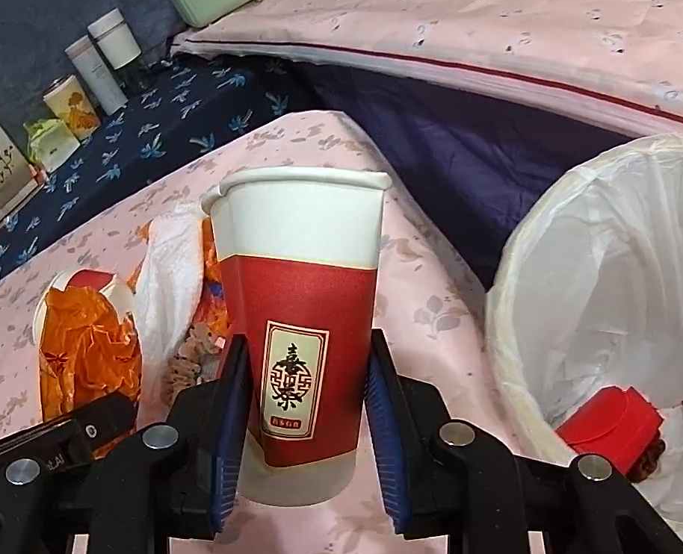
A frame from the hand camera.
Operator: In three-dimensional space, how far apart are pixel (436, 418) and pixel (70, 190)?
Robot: My estimate is 78.5 centimetres.
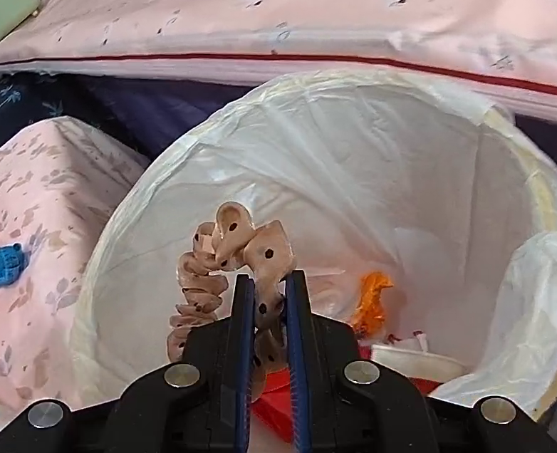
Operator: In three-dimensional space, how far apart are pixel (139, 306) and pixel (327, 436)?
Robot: My estimate is 21.4 centimetres.
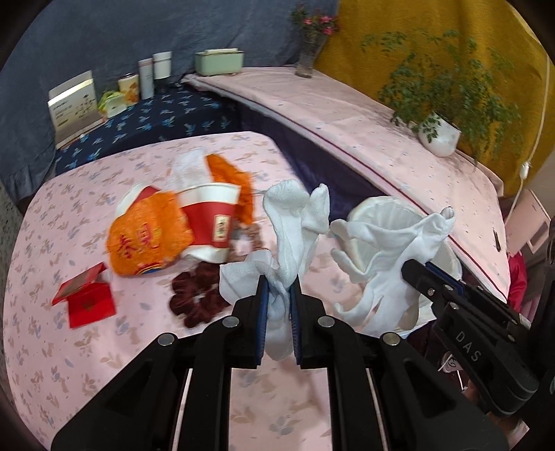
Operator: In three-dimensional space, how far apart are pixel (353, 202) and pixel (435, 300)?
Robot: My estimate is 62.1 centimetres.
